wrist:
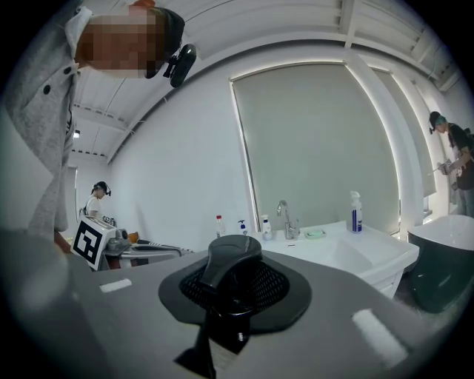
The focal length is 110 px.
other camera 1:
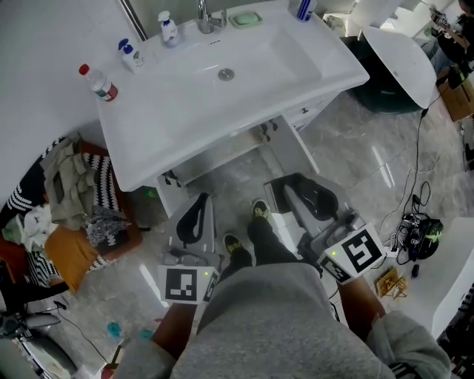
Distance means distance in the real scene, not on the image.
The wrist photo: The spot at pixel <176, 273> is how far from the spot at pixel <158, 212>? 157.5 cm
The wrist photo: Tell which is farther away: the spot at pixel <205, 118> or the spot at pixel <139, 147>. the spot at pixel <139, 147>
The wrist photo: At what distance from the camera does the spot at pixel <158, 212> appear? 125.7 cm
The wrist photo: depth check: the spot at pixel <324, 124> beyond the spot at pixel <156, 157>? no
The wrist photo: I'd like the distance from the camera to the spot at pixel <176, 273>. 5.2 cm
